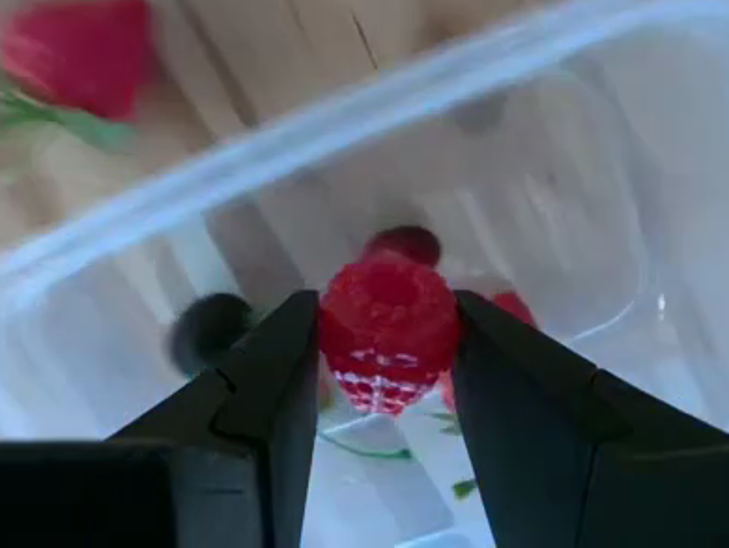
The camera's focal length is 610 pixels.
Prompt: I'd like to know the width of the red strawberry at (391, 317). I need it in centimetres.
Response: 2

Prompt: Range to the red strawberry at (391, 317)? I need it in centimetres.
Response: 9

